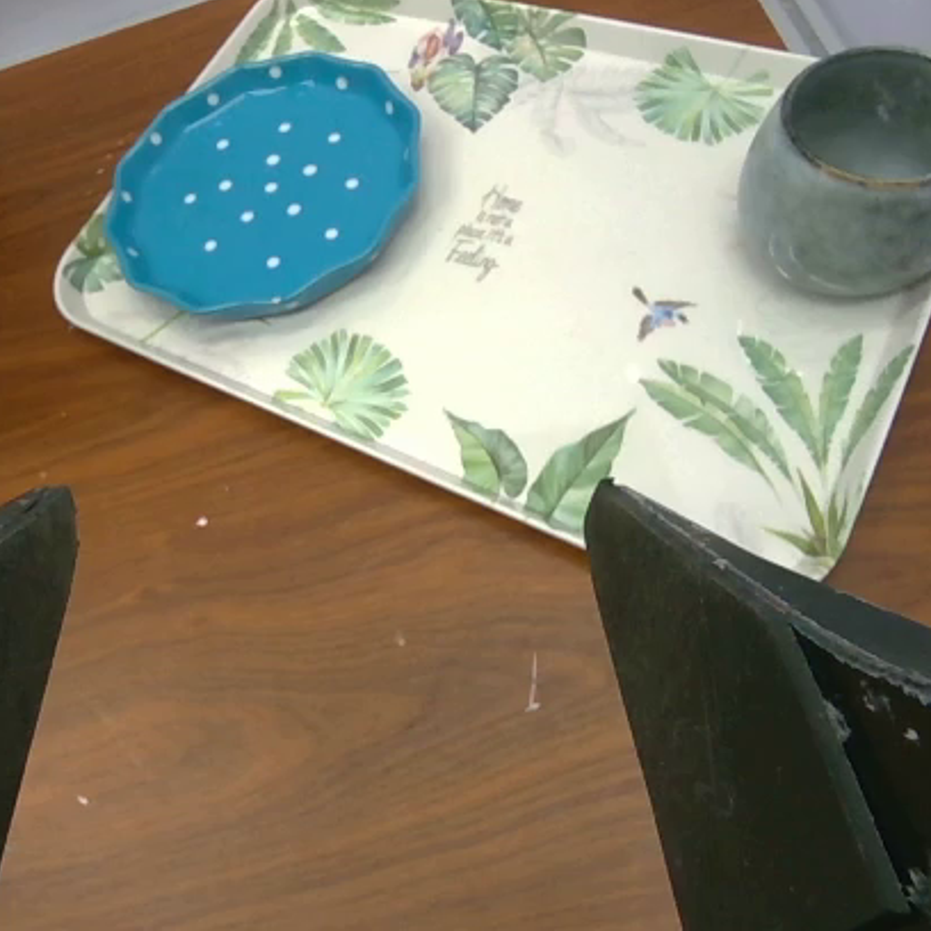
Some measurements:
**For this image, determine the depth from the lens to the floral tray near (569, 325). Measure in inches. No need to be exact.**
Around 18 inches

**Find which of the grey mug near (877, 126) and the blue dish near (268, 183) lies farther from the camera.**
The blue dish

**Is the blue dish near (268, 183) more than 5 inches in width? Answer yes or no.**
Yes

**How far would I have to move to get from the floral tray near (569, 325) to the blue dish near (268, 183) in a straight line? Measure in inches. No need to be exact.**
Around 8 inches

